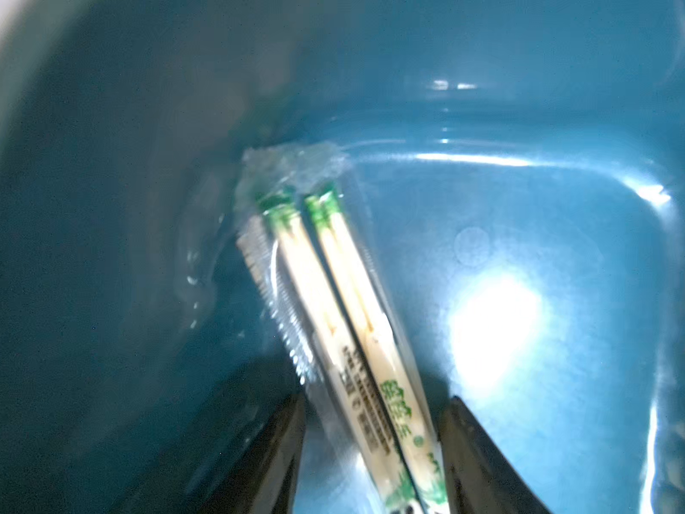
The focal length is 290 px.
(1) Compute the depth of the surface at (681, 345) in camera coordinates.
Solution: 8 cm.
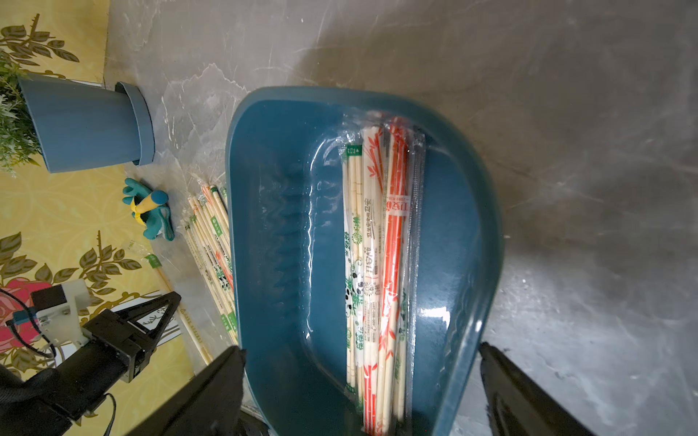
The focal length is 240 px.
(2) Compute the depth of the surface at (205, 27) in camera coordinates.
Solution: 26 cm.
